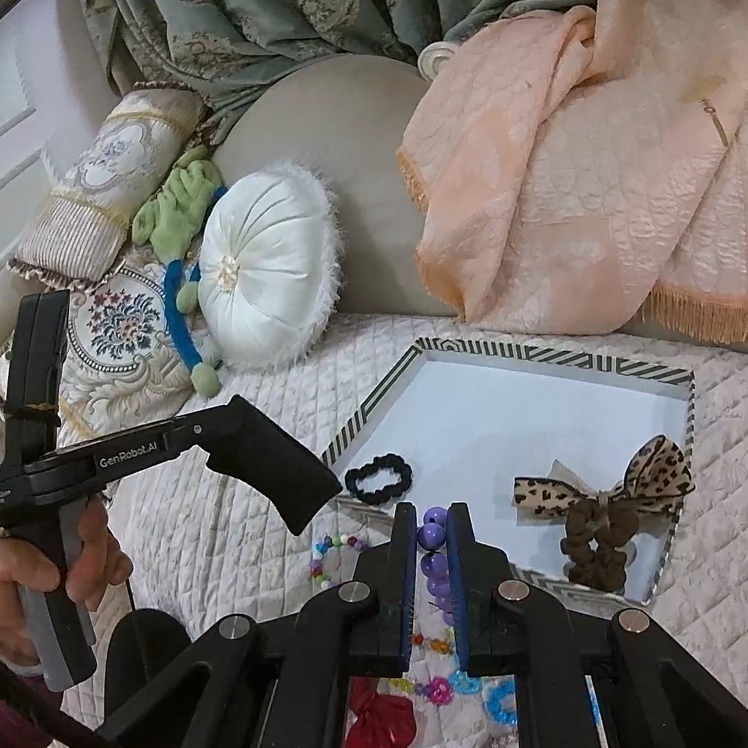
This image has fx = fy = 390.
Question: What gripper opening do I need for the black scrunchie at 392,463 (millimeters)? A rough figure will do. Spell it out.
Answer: sixty-five millimetres

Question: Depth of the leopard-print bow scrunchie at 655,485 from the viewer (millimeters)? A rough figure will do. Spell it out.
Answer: two hundred forty-three millimetres

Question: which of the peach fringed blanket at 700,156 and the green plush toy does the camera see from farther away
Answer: the green plush toy

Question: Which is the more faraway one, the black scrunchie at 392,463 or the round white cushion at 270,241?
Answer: the round white cushion

